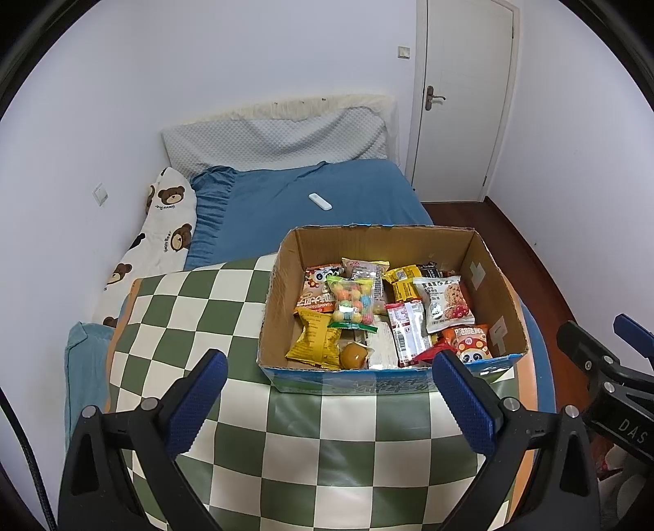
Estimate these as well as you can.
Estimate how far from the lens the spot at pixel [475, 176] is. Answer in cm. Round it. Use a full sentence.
Seen from the camera, the spot at pixel [475, 176] lies at a depth of 179 cm.
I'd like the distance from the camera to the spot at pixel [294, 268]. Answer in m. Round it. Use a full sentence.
In this image, the depth of the spot at pixel [294, 268] is roughly 0.43 m.
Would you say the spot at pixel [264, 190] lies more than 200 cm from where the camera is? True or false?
false
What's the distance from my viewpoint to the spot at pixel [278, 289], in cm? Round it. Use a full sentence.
The spot at pixel [278, 289] is at a depth of 35 cm.
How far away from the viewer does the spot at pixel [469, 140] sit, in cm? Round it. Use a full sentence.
From the viewpoint of this photo, the spot at pixel [469, 140] is 152 cm away.
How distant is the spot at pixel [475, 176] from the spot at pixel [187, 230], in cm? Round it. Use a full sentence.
The segment joining the spot at pixel [187, 230] and the spot at pixel [475, 176] has a length of 218 cm.
